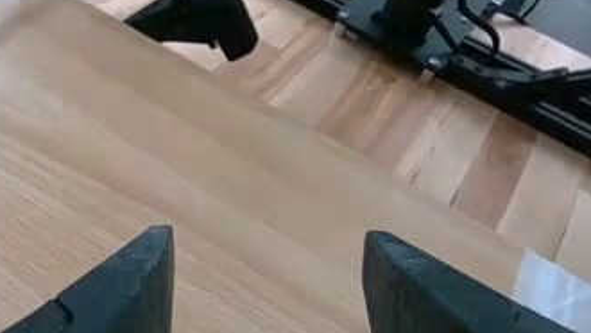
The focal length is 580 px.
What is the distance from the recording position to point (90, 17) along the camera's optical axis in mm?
354

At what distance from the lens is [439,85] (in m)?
0.64

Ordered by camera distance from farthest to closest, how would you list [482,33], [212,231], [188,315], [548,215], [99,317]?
1. [482,33]
2. [548,215]
3. [212,231]
4. [188,315]
5. [99,317]

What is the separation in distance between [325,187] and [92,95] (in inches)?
5.41

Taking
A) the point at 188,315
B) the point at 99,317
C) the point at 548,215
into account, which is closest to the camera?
the point at 99,317

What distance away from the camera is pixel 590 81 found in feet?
1.92

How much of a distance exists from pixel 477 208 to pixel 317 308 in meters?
0.31

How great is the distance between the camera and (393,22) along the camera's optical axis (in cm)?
64.0

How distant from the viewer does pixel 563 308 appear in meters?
0.30

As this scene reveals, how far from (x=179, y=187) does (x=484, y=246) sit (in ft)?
0.52

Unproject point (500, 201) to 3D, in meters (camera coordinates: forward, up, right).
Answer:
(0.551, -0.031, 0.183)

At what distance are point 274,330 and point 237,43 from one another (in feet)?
0.73

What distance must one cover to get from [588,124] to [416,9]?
21.2 centimetres

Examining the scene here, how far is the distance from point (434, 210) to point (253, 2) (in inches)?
16.58

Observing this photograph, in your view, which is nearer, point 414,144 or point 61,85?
point 61,85

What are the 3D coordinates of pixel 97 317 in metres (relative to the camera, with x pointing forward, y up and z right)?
(0.068, -0.018, -0.024)

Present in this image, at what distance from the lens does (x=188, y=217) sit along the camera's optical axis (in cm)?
27.7

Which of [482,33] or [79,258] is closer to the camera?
[79,258]

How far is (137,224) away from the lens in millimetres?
268

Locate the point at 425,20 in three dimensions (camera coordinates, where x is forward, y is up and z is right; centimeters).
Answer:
(62.8, 15.4, 13.4)

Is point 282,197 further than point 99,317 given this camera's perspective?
Yes

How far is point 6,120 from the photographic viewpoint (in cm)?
28.5

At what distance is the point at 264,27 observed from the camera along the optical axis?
635mm
